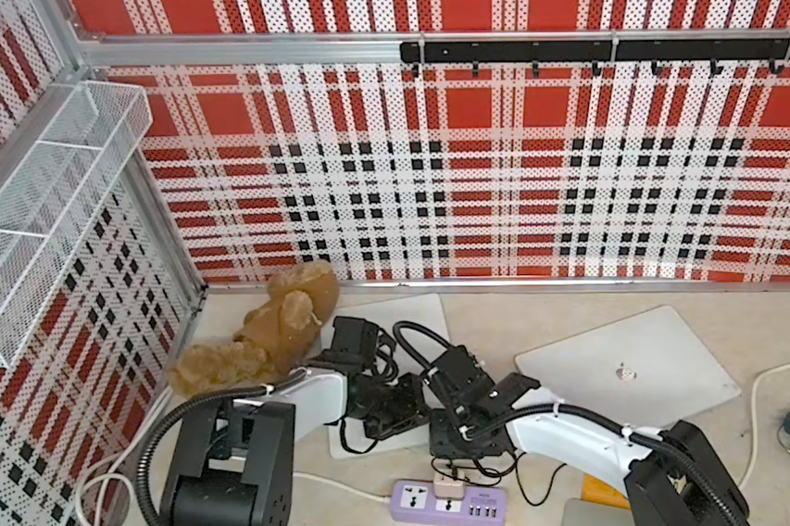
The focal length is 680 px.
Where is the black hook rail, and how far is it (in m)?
(572, 48), 0.890 m
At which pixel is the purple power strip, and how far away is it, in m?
(413, 500), 0.936 m
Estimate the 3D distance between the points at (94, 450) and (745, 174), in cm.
108.4
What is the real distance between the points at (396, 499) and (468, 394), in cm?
22.4
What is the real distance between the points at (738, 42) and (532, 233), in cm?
44.9
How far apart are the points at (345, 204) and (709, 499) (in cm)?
79.2
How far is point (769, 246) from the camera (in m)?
1.229
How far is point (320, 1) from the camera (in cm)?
88.1
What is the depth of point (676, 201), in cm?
115.9
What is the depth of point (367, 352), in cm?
89.1
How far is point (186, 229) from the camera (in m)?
1.179
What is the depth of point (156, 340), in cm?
117.5
